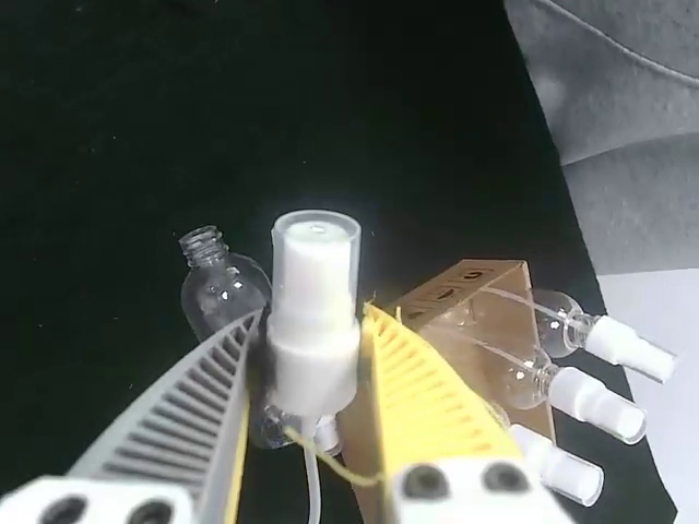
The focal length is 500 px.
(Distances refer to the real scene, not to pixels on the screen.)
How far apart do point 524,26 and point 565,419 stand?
347 mm

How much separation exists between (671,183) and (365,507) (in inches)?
13.69

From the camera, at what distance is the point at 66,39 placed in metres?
0.217

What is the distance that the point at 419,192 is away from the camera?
348mm

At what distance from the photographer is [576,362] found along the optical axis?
1.556ft

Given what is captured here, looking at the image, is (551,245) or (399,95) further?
(551,245)

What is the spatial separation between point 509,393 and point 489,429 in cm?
21.0

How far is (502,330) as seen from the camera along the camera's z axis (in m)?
0.345

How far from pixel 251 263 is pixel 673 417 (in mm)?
607

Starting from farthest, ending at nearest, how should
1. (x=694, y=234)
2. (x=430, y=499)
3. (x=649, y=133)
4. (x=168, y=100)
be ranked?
(x=694, y=234) > (x=649, y=133) > (x=168, y=100) > (x=430, y=499)

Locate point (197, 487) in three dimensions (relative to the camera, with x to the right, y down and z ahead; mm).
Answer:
(-22, 36, 77)

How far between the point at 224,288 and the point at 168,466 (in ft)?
0.497

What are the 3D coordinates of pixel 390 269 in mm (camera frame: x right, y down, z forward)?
(35, 9, 332)

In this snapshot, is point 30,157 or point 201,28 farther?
point 201,28

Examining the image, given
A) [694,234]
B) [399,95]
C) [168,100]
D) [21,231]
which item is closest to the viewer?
[21,231]

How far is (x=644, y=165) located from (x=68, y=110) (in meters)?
0.416

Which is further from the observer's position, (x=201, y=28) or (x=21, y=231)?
(x=201, y=28)

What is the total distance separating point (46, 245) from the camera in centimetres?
21.3

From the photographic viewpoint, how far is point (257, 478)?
27.5 cm

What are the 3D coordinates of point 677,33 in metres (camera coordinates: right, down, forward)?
(0.206, -0.136, 0.300)

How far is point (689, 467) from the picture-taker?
61.3 centimetres

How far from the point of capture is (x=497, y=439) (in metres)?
0.086

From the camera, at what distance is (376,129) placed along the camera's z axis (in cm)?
32.3
